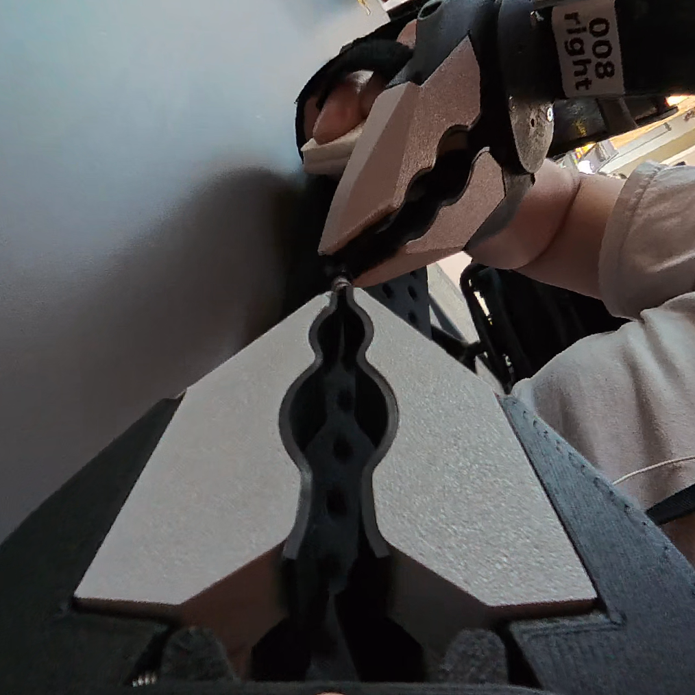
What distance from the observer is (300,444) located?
0.107 meters

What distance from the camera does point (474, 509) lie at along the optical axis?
0.248 ft

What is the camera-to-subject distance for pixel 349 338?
126mm

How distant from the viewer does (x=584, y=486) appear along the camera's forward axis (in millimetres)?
79

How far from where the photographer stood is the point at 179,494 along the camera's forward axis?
7.8 centimetres

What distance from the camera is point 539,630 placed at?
0.203ft

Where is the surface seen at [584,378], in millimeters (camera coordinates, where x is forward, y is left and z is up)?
(333, -144, -18)

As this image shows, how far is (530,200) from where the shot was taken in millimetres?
458

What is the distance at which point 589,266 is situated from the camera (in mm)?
485

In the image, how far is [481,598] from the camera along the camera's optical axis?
6.5cm

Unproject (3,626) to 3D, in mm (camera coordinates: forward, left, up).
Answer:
(62, 39, -31)
